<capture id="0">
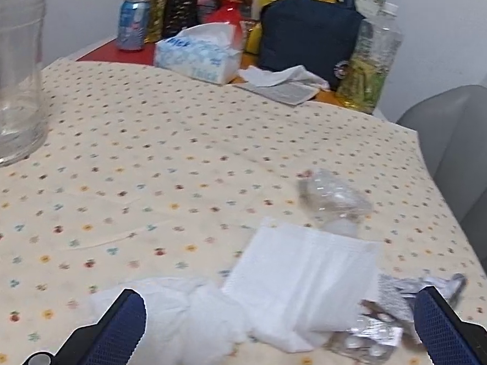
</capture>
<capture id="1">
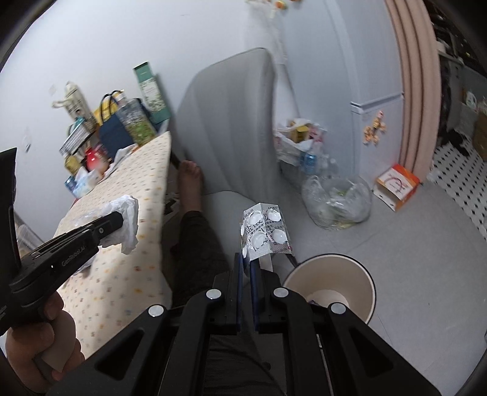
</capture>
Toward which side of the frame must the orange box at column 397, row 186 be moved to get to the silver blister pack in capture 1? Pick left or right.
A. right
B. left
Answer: B. left
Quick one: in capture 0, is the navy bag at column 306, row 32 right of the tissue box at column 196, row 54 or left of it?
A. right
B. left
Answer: A. right
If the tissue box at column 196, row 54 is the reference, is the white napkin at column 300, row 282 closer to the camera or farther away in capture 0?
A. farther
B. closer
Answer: B. closer
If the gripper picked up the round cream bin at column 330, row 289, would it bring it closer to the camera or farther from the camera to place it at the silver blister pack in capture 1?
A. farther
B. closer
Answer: B. closer
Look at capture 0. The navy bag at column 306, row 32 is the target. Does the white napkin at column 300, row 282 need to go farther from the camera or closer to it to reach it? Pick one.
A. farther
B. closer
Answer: A. farther
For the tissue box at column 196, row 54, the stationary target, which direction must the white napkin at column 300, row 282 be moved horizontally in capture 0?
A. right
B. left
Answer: B. left
